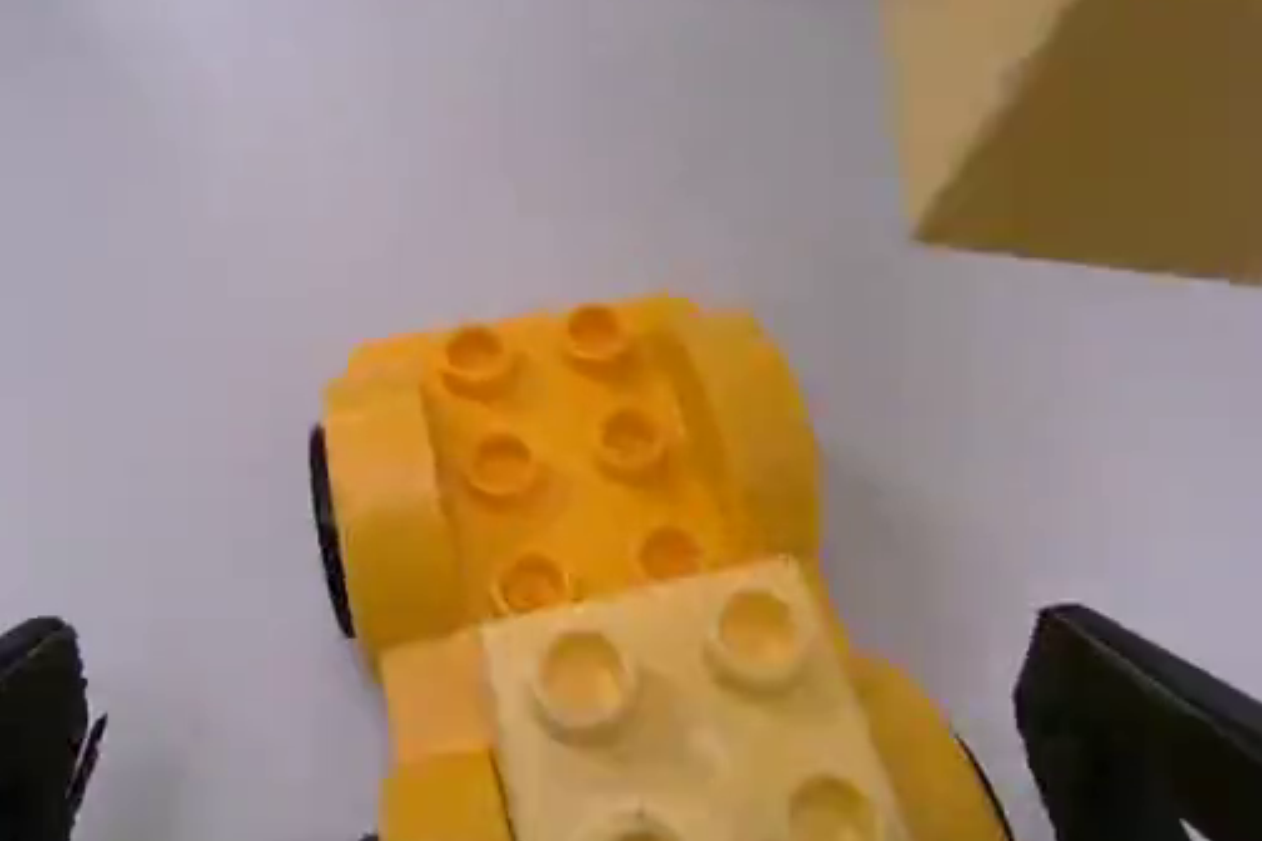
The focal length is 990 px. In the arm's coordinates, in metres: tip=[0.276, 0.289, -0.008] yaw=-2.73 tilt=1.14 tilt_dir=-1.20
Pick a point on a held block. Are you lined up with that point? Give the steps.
Held block: at (1148, 96)
Where the gripper would land if it went straight down: (558, 669)
Gap right in the image ≈ 0.021 m
Gap up in the image ≈ 0.001 m
Image right, in the arm's axes = (cos(yaw), sin(yaw)) = (cos(-2.73), sin(-2.73)) = (-0.916, -0.400)
Image up, in the arm's axes = (-sin(yaw), cos(yaw)) = (0.400, -0.916)
Move = gap right * image right + gap up * image up = 0.021 * (-0.916, -0.400) + 0.001 * (0.400, -0.916) = (-0.019, -0.009) m
Goal = tip + move = (0.276, 0.289) + (-0.019, -0.009) = (0.257, 0.280) m
Length of the move = sqrt((-0.019)^2 + (-0.009)^2) = 0.021 m
Lined up (within 0.02 m)? 0.021 >= 0.02, so no
